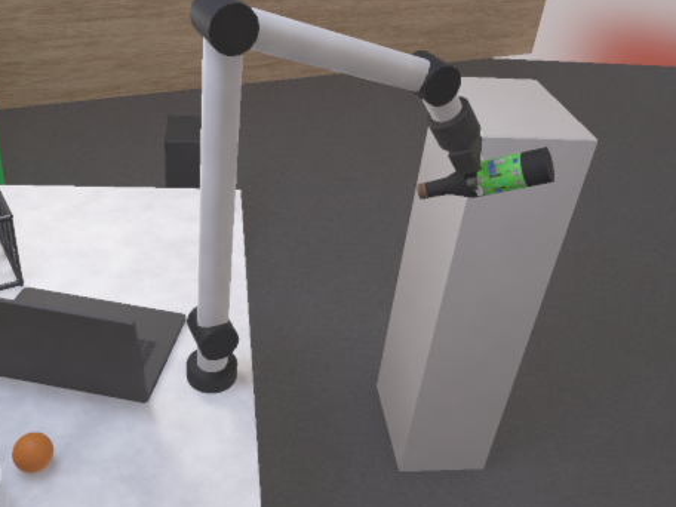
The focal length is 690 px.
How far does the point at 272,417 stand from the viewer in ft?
7.472

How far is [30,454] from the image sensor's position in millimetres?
953

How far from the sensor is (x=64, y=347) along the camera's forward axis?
1.030 meters

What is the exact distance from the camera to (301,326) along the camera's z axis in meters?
2.655

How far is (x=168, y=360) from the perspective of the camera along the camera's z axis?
1195 mm

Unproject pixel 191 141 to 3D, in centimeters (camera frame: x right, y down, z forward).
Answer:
(-47.8, -36.6, 222.9)

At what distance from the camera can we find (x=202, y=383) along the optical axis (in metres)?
1.129

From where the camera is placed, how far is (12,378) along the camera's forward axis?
3.664 ft

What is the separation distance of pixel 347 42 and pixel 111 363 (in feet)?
1.928

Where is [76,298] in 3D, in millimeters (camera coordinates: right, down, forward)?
(-492, 84, 1279)

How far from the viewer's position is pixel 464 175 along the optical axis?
1.170 m

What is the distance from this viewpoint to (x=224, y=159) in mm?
919

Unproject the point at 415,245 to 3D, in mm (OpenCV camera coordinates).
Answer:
(219, -25, 1994)
